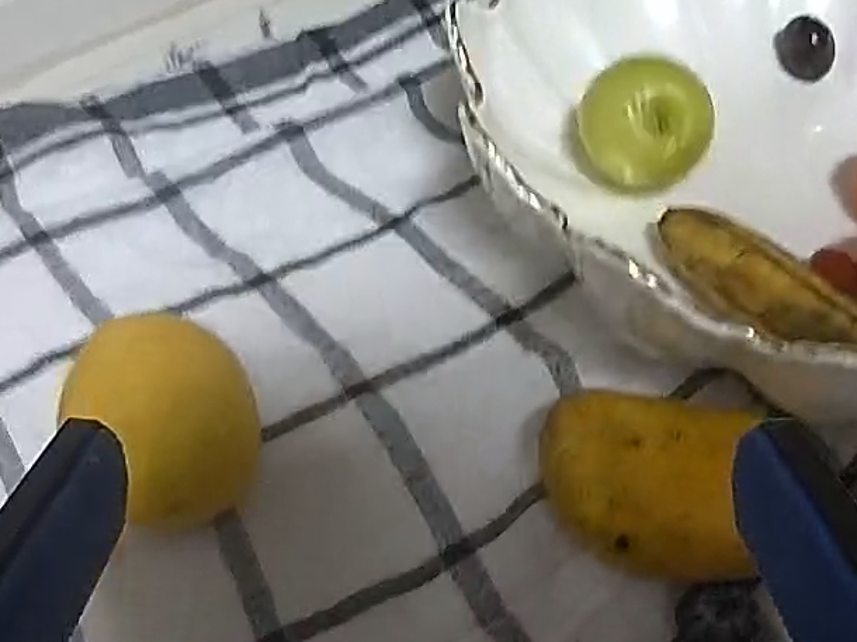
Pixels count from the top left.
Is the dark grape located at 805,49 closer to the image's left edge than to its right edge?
no
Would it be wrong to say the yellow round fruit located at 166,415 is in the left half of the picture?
no
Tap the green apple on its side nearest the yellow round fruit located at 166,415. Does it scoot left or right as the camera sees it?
right
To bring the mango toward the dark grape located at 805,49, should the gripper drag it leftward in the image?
no
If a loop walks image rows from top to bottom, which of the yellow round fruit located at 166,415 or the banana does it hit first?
the banana
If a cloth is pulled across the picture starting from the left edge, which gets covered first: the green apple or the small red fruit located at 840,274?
the green apple
